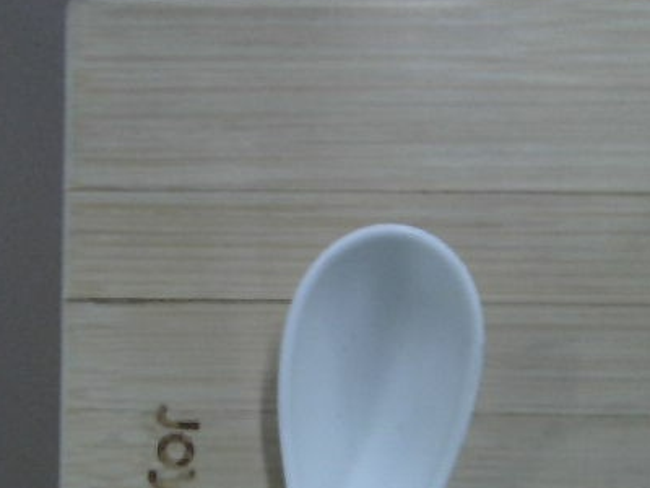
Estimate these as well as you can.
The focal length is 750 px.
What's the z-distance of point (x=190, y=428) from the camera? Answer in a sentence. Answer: In camera coordinates, point (x=190, y=428) has a depth of 14.8 cm.
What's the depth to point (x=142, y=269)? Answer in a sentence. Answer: Point (x=142, y=269) appears at a camera distance of 15.0 cm.
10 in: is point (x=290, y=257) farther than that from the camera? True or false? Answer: false
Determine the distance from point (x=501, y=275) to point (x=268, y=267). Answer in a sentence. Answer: The vector from point (x=501, y=275) to point (x=268, y=267) has a length of 4.7 cm.
